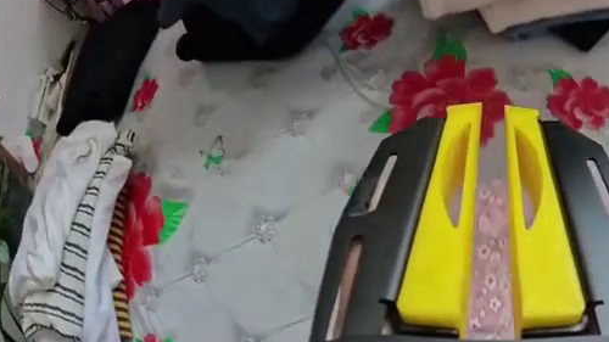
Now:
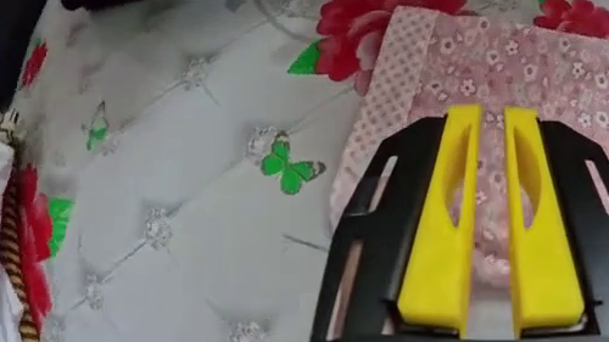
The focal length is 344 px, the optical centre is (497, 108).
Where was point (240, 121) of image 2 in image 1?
[332, 162]
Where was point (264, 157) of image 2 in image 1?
[349, 188]
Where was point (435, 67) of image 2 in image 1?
hidden
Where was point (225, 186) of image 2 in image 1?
[319, 206]
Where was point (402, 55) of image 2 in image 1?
hidden
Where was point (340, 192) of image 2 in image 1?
hidden
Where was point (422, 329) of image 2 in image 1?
on the gripper
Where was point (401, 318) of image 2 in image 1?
on the gripper
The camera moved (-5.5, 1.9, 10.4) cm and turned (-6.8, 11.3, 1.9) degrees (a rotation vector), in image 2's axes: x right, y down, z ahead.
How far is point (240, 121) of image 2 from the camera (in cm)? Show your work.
Match in image 1: (332, 162)
Lens distortion: too large to triangulate
Estimated depth ≈ 23.2 cm
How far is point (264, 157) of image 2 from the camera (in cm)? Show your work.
Match in image 1: (349, 188)
Lens distortion: too large to triangulate
Estimated depth ≈ 22.3 cm
